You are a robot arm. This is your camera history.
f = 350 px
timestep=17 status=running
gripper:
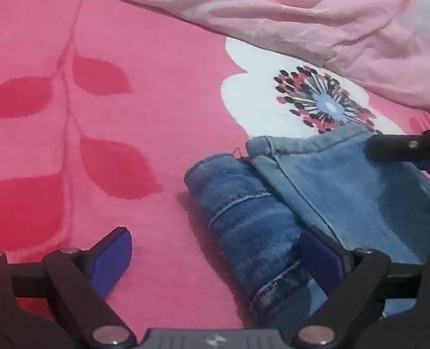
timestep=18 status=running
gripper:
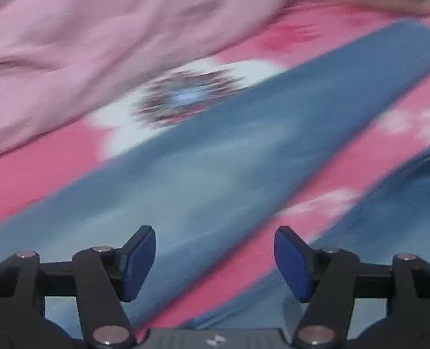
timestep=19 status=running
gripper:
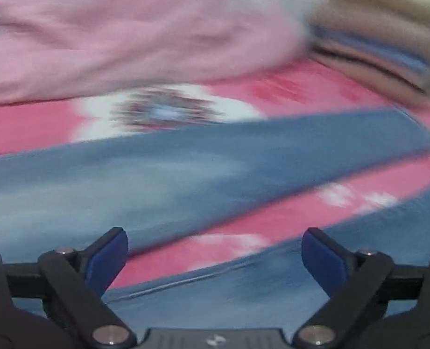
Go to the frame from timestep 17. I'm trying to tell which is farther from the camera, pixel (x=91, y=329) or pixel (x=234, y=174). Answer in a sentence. Pixel (x=234, y=174), it's more distant.
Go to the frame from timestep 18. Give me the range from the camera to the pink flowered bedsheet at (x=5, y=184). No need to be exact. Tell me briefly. Estimated at 360mm.
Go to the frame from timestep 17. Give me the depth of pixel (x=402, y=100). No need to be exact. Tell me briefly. 435mm, roughly.
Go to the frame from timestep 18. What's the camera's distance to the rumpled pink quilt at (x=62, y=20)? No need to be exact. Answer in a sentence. Its depth is about 466mm.
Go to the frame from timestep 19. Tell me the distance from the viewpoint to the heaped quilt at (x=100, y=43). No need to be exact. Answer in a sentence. It's 504mm away.
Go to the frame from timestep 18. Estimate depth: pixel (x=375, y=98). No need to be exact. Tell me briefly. About 333mm.
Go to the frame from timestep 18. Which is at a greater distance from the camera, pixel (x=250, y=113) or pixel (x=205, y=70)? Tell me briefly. Pixel (x=205, y=70), by depth.
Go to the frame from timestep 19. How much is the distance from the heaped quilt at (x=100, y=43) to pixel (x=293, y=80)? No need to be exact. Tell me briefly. About 340mm.
